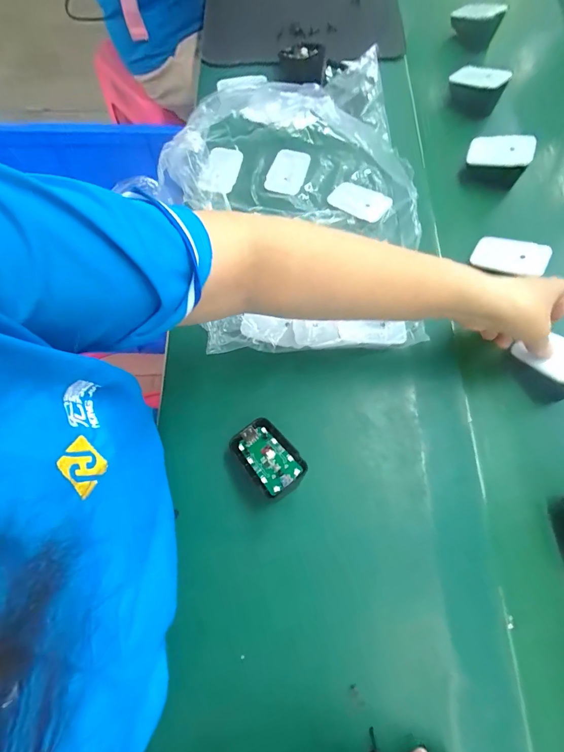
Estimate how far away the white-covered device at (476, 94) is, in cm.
50.4
